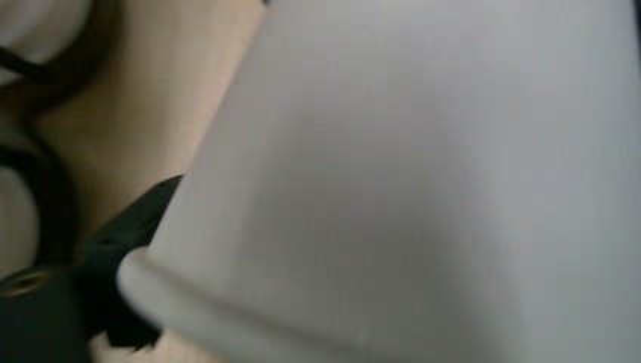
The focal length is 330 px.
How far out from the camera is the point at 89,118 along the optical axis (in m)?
0.150

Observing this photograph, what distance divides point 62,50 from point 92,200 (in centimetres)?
6.5

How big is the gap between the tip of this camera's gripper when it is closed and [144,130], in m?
0.104

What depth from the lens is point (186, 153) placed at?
0.154 meters

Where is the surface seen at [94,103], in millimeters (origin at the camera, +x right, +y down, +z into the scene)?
(-105, -36, 151)

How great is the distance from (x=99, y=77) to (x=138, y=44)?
0.079ft

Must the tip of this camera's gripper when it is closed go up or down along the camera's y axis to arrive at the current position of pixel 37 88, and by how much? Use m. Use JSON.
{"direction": "up", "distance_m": 0.042}

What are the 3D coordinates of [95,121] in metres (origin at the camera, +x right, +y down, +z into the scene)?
(-0.104, -0.028, 0.150)

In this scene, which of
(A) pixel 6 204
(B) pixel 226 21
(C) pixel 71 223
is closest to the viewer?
(A) pixel 6 204

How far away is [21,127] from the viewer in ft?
0.455

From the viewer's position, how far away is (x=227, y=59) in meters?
0.161

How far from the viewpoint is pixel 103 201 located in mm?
147

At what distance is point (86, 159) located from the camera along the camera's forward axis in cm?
14.8

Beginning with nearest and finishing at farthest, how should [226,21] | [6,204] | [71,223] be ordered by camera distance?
[6,204] → [71,223] → [226,21]

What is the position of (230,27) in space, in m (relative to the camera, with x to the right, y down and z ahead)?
(-0.045, -0.076, 0.162)

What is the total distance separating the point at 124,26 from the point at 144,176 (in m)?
0.074

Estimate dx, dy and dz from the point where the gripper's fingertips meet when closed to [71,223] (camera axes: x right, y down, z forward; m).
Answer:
(-0.117, 0.016, 0.028)

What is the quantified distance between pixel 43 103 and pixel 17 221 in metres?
0.054

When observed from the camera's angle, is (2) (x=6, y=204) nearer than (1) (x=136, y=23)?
Yes

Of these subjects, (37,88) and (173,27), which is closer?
(37,88)

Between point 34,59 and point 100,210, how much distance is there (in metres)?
0.067

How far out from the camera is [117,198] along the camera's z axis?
148 mm

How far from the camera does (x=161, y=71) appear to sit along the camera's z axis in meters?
0.156

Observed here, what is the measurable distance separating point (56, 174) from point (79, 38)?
6.0 centimetres

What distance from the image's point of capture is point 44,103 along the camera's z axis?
0.142 m
